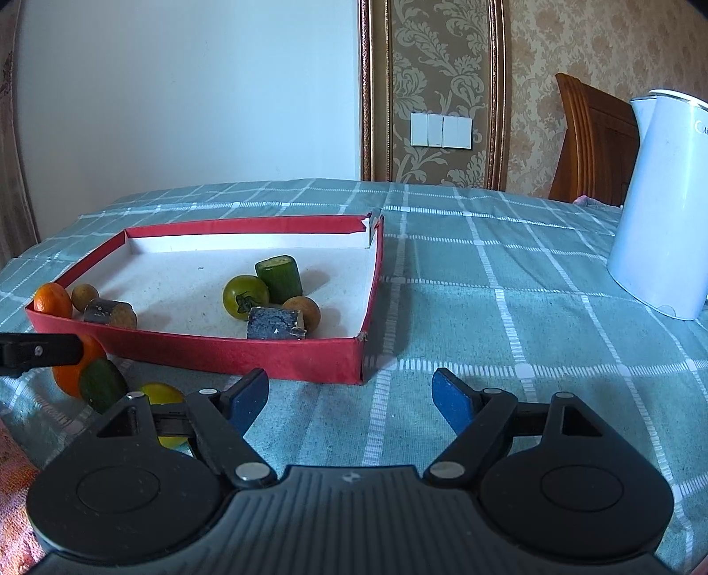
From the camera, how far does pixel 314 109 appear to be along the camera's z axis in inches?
31.08

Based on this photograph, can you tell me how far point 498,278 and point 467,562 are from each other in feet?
0.947

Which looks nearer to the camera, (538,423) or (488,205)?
(538,423)

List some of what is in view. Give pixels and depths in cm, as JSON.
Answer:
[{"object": "worktop", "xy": [508, 283], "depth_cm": 28.1}, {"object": "shallow red cardboard tray", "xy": [230, 351], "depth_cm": 17.3}, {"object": "green cucumber chunk", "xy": [102, 391], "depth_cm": 14.4}]

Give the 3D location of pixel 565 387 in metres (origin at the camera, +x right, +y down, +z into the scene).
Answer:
(0.135, 0.058, 0.170)

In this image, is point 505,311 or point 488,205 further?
point 488,205

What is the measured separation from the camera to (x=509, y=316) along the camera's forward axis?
0.237 meters

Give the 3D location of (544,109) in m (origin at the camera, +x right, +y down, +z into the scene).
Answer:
(0.608, -0.579, 0.787)

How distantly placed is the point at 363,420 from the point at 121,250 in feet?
1.175

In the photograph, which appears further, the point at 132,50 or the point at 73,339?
the point at 132,50

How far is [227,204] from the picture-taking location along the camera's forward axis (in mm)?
515

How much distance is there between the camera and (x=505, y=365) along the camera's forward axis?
0.632 feet

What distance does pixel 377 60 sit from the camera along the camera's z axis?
657 mm

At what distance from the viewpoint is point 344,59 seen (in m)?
0.723

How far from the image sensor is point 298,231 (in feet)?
1.088

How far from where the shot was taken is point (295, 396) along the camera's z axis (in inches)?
6.99

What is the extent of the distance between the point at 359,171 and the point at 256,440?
2.523 feet

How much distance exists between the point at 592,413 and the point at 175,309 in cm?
28.0
